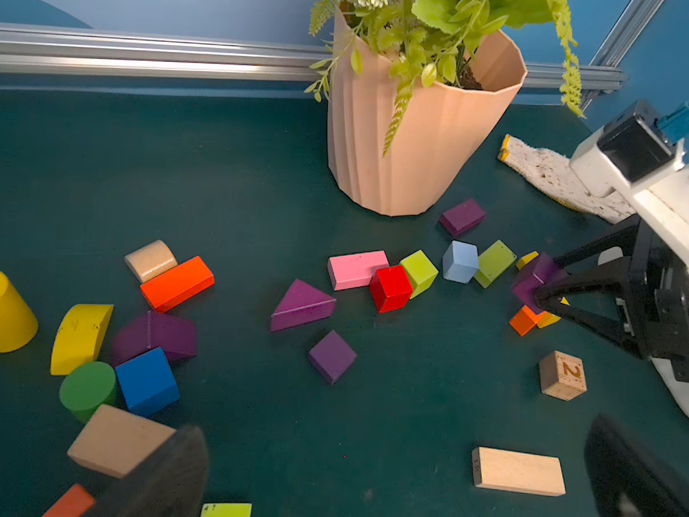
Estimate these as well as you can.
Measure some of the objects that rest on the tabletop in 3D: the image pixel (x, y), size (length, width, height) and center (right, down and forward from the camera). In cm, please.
1. blue block: [147, 381]; [3.2, 2.9, 3.0]; [-13.3, 7.8, 29.8] cm
2. red cube: [391, 287]; [3.1, 3.0, 3.2]; [4.3, 2.7, 37.2] cm
3. blue block: [460, 262]; [3.2, 2.6, 3.1]; [12.2, 0.2, 40.7] cm

